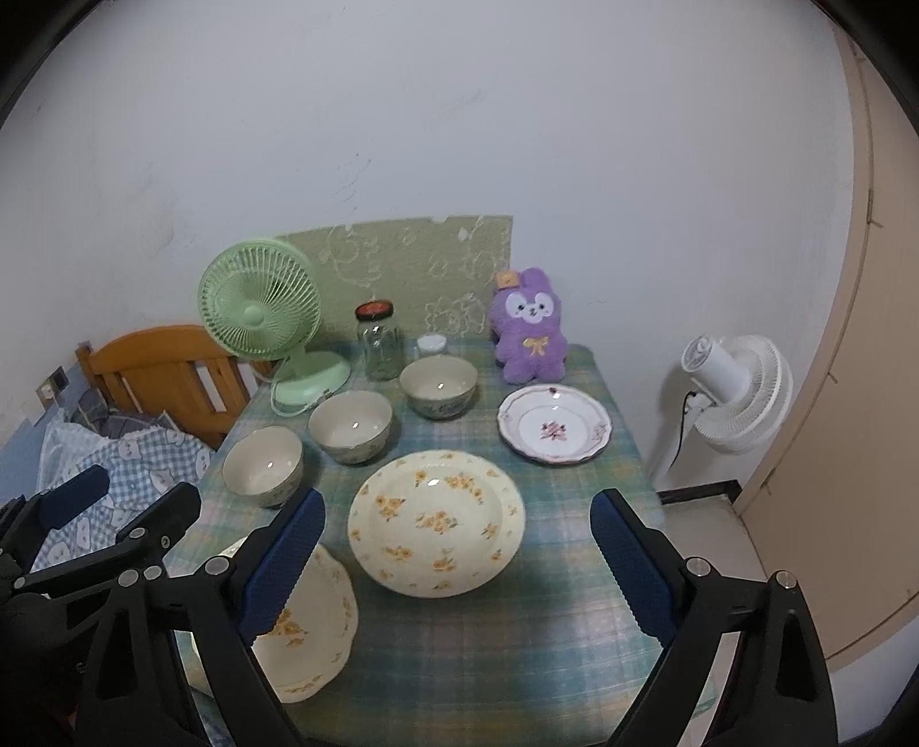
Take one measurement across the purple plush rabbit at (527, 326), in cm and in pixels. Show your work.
Real size: about 12.0 cm
Edge pixels: (496, 332), (559, 322)
Apparent size = sqrt((559 - 496)^2 + (332 - 322)^2) = 64 px
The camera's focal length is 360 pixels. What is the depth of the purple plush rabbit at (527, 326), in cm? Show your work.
Distance from the camera = focal length * real size / apparent size = 360 * 12.0 / 64 = 67.5 cm
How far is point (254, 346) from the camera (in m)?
0.504
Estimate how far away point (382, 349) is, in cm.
62.3
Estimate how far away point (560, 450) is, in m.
0.502
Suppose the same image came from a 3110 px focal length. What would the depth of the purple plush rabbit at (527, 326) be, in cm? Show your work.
Distance from the camera = focal length * real size / apparent size = 3110 * 12.0 / 64 = 583.1 cm
